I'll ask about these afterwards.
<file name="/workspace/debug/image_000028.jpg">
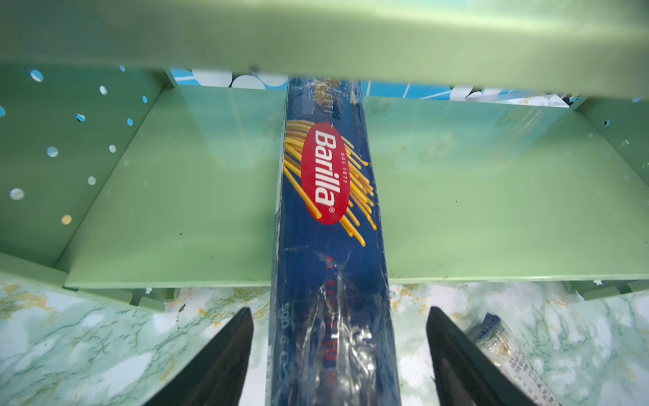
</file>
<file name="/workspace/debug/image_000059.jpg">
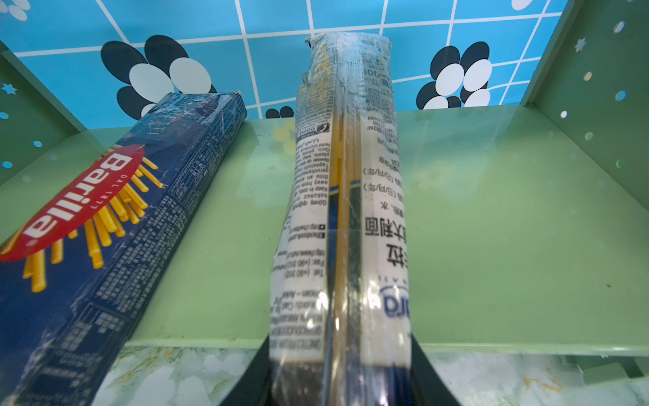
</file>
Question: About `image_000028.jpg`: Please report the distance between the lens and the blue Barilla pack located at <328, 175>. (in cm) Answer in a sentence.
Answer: The distance from the camera to the blue Barilla pack located at <328, 175> is 15 cm.

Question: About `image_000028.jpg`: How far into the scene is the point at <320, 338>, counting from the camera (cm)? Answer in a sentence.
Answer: The point at <320, 338> has a depth from the camera of 10 cm.

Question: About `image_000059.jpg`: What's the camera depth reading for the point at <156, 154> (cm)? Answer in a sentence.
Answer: The point at <156, 154> is at a depth of 15 cm.

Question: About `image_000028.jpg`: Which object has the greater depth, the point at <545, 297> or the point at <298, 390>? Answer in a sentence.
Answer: Ranking the point at <545, 297> and the point at <298, 390> by depth, the farther comes out as the point at <545, 297>.

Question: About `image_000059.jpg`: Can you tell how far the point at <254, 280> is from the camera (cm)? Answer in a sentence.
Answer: The point at <254, 280> has a depth from the camera of 13 cm.

